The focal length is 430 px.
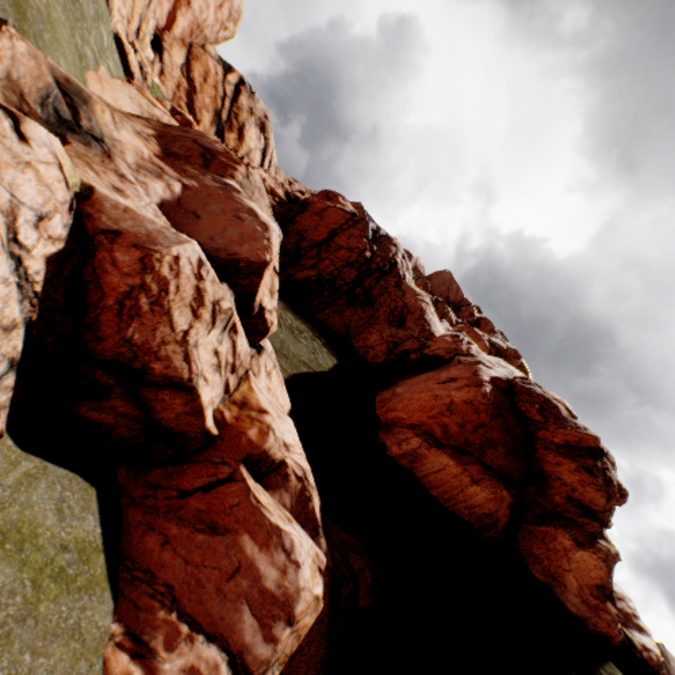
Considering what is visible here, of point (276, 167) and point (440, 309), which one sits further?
point (276, 167)

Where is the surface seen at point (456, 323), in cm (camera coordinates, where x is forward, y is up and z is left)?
(6829, 233, -1927)

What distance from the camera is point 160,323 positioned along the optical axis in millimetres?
10718

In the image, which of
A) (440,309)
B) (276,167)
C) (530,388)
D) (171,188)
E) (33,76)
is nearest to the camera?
(33,76)

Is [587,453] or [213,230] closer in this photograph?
[213,230]

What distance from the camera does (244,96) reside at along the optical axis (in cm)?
5681

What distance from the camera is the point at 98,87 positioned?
2011 cm

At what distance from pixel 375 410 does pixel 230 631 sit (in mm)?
16555

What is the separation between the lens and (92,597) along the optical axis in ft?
29.9

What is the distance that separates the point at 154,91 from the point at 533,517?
49.2m

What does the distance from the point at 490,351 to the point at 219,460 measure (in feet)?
176

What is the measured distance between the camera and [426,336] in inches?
1390

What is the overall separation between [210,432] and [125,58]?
2770cm

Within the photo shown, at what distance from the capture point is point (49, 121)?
11.8 meters

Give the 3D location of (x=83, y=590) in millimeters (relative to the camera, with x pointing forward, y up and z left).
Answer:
(8999, -4894, 4913)

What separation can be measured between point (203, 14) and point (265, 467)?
2207 inches

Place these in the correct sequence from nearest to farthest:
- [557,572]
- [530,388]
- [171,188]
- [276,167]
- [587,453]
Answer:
[171,188] < [557,572] < [587,453] < [530,388] < [276,167]

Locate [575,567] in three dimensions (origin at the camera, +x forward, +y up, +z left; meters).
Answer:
(18.84, -10.01, -10.47)

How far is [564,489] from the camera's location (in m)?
21.2

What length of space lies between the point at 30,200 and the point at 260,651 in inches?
424

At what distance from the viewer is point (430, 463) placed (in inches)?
850

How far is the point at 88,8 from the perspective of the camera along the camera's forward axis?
66.5ft

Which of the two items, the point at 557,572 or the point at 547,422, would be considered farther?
the point at 547,422
